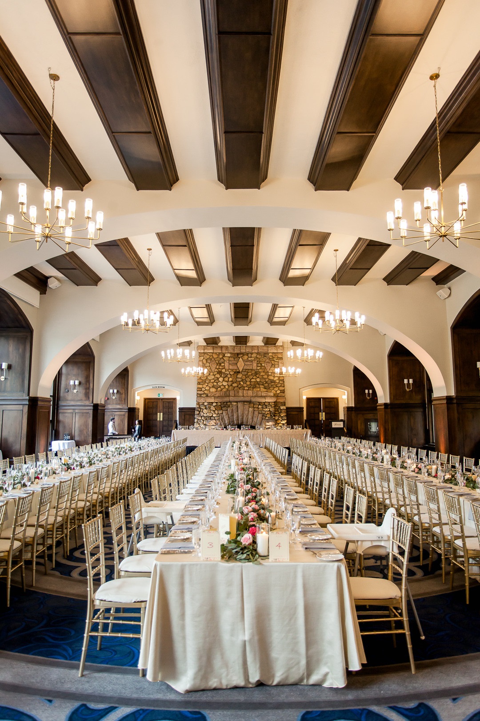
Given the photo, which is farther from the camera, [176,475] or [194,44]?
[176,475]

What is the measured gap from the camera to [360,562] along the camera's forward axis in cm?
422

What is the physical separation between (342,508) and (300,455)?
16.4ft

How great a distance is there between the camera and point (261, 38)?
13.0 feet

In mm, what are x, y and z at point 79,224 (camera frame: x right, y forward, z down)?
(-2458, 6930, -2083)

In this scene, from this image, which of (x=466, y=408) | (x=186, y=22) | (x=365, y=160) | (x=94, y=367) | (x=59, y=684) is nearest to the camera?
(x=59, y=684)

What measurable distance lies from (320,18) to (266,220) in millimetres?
3284

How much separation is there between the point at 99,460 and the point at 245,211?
19.1 ft

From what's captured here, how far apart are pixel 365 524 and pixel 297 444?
10.9 m

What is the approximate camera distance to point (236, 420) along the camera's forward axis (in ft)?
70.5

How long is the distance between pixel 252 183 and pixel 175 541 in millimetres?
5024

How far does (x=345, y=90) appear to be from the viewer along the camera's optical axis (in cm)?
461

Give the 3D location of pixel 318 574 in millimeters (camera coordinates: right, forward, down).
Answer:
(507, 2922, 1381)

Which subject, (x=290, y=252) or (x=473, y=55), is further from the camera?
(x=290, y=252)

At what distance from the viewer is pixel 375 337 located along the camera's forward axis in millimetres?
16375

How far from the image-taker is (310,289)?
12.1 meters

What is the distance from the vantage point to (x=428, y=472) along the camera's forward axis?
24.9 ft

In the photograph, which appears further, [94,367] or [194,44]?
[94,367]

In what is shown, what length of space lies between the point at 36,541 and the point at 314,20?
19.4 ft

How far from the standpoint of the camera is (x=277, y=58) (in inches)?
166

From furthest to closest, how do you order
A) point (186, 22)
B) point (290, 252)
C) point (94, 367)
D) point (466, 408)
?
point (94, 367) > point (466, 408) > point (290, 252) > point (186, 22)

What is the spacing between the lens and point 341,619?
9.36 ft

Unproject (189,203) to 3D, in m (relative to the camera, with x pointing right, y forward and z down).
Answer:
(-0.75, 6.69, -2.32)
